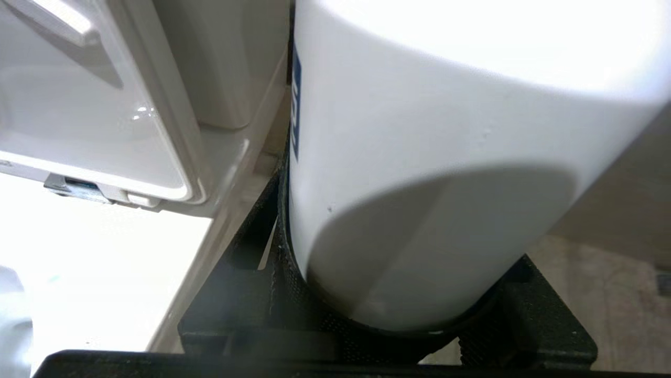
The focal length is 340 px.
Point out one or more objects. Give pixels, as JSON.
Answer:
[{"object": "white bottle", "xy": [420, 157]}]

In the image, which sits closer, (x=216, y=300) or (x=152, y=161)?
(x=216, y=300)

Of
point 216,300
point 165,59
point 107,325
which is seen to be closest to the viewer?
point 216,300

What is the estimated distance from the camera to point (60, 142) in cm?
25.4

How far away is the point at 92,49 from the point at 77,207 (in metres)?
0.185

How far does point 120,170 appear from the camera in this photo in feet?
0.880

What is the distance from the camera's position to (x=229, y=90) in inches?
10.83

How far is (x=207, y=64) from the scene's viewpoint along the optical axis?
241mm

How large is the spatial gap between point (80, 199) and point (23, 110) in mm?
102

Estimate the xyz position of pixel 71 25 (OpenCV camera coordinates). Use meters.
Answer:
(-0.129, -0.078, 0.166)

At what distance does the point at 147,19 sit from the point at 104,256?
21.1cm

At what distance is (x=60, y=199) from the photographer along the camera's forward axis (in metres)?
0.308

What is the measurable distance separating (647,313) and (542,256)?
235 mm

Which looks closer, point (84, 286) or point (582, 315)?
point (84, 286)

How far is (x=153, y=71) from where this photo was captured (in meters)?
0.189

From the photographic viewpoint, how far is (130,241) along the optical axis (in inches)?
11.64

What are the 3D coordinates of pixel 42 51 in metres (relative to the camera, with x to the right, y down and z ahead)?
(-0.161, -0.074, 0.188)

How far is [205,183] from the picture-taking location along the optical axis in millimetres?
271
